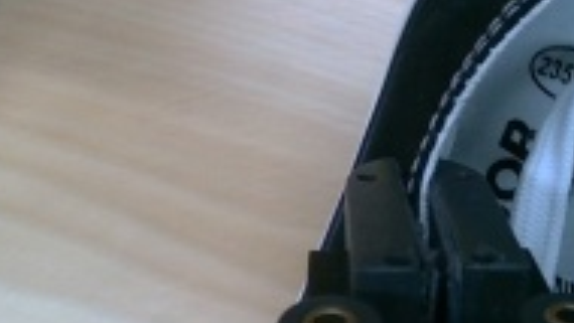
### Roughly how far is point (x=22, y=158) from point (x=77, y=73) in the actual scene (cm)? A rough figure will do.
3 centimetres

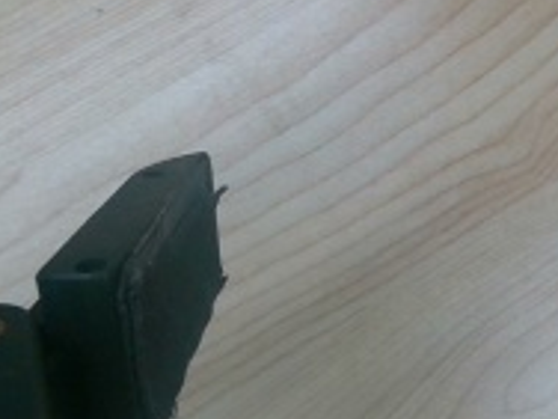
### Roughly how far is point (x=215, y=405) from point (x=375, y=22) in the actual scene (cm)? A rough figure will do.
12 centimetres

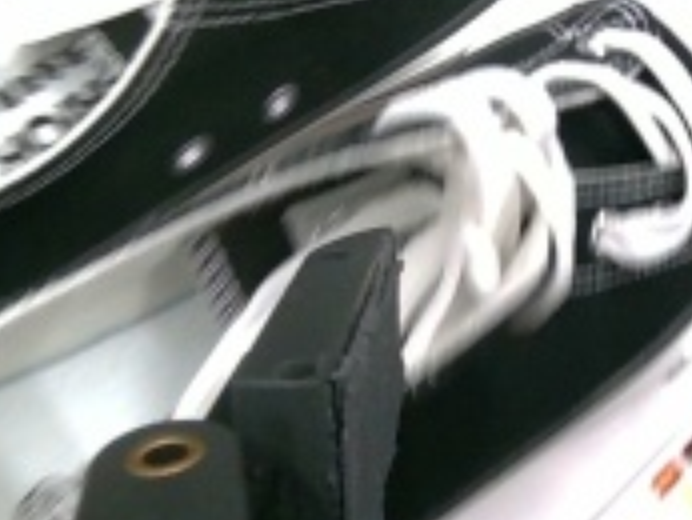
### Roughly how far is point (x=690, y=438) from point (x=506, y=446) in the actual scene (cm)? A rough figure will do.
5 centimetres

